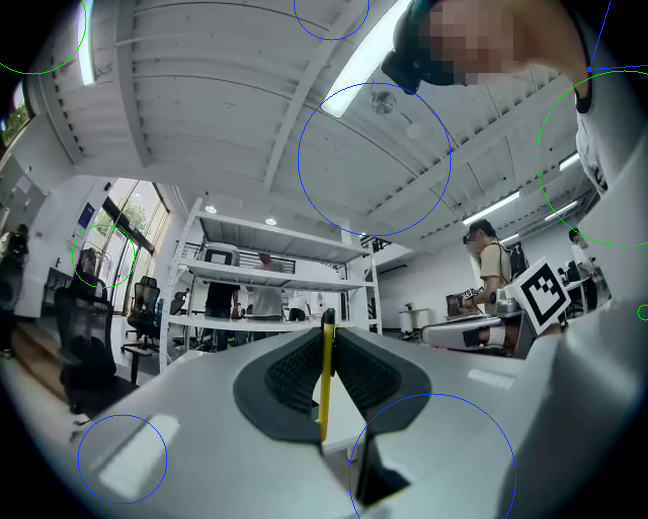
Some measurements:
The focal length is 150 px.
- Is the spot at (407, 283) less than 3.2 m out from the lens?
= no
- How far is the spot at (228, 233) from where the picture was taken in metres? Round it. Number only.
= 1.4
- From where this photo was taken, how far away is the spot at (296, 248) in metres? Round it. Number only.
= 1.8
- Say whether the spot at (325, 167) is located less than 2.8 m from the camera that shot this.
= yes
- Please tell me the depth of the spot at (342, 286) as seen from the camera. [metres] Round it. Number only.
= 1.7
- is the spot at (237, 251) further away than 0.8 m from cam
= yes
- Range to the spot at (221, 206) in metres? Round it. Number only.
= 4.7
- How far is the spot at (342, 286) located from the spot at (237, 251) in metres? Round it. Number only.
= 1.1
